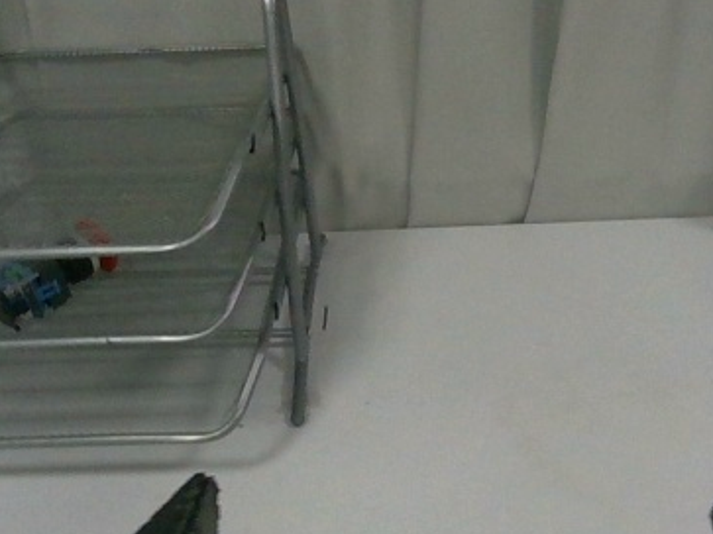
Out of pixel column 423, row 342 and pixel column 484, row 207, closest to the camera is pixel column 423, row 342.
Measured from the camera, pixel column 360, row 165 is 73 cm away.
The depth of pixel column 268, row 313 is 53 cm.
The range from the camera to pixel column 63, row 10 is 66 cm.
